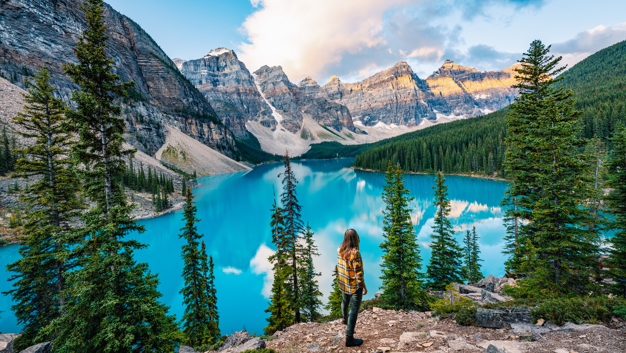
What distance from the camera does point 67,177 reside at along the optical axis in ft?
38.0

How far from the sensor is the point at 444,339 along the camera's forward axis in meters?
6.07

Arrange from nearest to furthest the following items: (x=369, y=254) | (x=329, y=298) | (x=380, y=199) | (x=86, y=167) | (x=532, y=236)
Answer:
(x=86, y=167), (x=532, y=236), (x=329, y=298), (x=369, y=254), (x=380, y=199)

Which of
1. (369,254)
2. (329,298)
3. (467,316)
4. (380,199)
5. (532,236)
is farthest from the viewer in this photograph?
(380,199)

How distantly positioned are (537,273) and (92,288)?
52.7 ft

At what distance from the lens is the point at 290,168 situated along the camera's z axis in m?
15.5

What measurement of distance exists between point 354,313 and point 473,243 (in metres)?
18.6

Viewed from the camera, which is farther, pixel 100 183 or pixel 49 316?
pixel 49 316

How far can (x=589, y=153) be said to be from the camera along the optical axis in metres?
9.76

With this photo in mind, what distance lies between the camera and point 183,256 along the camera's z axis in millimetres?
12859

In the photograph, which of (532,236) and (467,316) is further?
(532,236)

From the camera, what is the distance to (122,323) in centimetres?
730

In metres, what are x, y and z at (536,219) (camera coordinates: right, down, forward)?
(9.60, 1.87, 10.19)

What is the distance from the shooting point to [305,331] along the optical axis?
337 inches

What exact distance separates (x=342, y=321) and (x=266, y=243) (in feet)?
77.2

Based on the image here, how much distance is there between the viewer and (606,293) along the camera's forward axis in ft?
30.3

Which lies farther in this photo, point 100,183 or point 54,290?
point 54,290

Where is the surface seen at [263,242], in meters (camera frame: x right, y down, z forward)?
(-6.42, 8.64, 31.04)

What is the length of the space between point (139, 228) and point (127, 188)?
171ft

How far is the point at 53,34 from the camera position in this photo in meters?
76.4

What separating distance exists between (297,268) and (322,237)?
16441 mm

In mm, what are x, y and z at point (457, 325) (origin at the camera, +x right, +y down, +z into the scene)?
(4224, 4360, 6958)

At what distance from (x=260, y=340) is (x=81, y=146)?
28.4 feet
